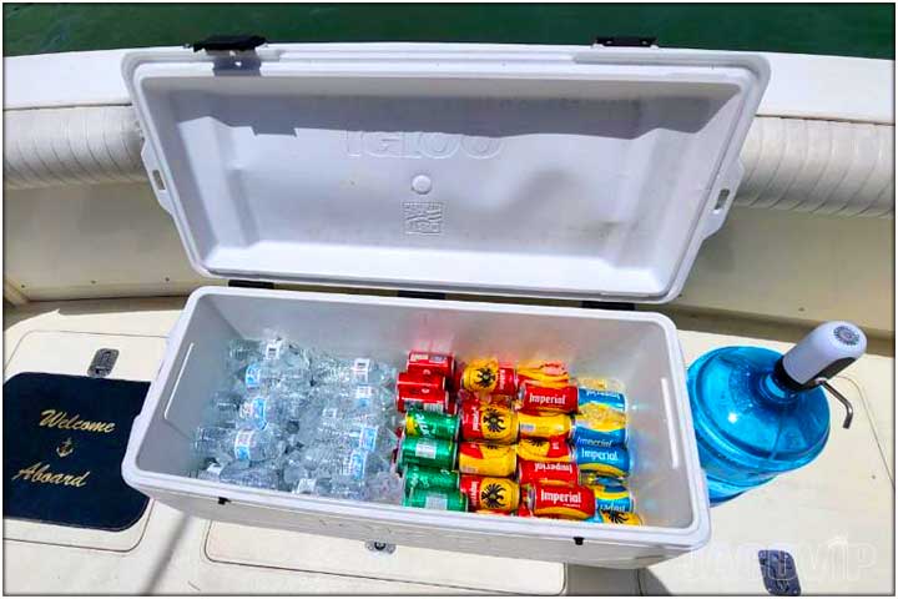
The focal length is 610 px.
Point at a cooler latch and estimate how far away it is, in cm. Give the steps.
Location: (228, 44)
Edges: (187, 45), (267, 41)
Size in pixels = √((267 − 187)² + (45 − 41)²) = 80 px
True size ≈ 12.0 cm
Distance = focal length × true size / size in pixels = 610 × 12.0 / 80 = 91.5 cm
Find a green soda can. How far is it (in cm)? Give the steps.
Location: (437, 499)
Edges: (403, 499), (467, 502)
Size in pixels = √((467 − 403)² + (502 − 499)²) = 64 px
True size ≈ 11.3 cm
Distance = focal length × true size / size in pixels = 610 × 11.3 / 64 = 107.7 cm
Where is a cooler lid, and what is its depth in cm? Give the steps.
Location: (448, 164)
Edges: (144, 159), (737, 169)
Size in pixels = √((737 − 144)² + (169 − 159)²) = 593 px
True size ≈ 99.9 cm
Distance = focal length × true size / size in pixels = 610 × 99.9 / 593 = 102.8 cm
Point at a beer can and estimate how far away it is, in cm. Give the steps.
Location: (561, 502)
Edges: (528, 497), (594, 506)
Size in pixels = √((594 − 528)² + (506 − 497)²) = 67 px
True size ≈ 11.6 cm
Distance = focal length × true size / size in pixels = 610 × 11.6 / 67 = 105.6 cm
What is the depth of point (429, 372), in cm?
124.9
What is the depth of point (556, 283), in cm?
115.0
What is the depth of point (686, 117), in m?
0.936
